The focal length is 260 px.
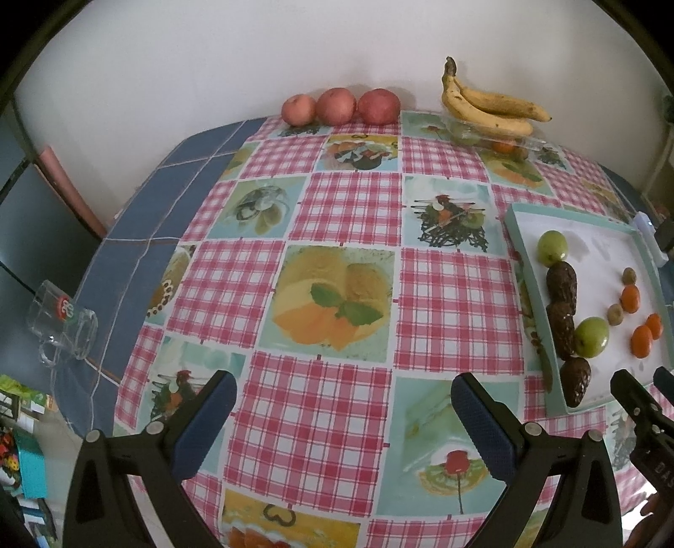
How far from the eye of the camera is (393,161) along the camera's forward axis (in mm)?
327

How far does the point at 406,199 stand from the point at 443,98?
22.3 centimetres

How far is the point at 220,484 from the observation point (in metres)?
0.16

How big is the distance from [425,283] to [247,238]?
0.680ft

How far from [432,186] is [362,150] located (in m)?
0.13

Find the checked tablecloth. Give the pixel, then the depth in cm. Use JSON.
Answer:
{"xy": [346, 202], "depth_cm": 29.9}

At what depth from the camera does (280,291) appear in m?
0.25

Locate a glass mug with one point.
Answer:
(63, 323)

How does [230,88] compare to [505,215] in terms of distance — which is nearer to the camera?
[505,215]

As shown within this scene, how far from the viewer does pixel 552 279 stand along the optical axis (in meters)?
0.20

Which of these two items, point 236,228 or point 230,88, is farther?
point 230,88

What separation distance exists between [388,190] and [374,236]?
0.260 ft

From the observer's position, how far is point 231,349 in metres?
0.23

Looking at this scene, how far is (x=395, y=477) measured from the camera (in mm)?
159

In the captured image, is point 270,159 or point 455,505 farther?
point 270,159

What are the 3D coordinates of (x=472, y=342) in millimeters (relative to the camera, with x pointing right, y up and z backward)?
(115, -40, -205)

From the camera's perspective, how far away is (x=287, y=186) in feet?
1.08

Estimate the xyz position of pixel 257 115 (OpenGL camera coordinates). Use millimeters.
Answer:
(-202, 434, -485)

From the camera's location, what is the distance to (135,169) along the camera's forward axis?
627 mm
